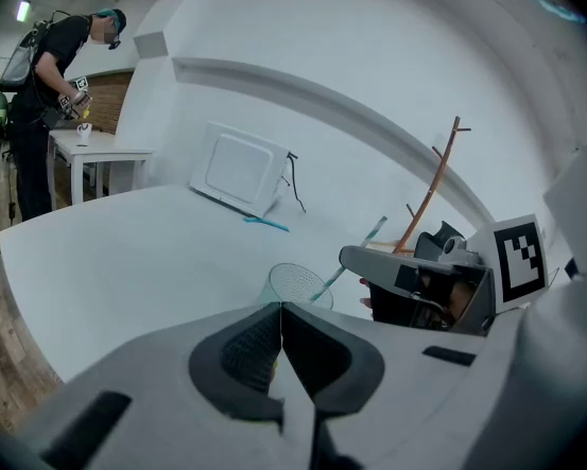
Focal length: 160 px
[INFO] closer one (point 366,188, point 403,236): Point 403,236.
[INFO] camera-to-point 260,219 distance: 21 inches.
[INFO] camera-to-point 179,301 distance: 7 inches.
[INFO] measured depth of point 151,109: 28 inches.
[INFO] depth of point 287,225: 24 inches.
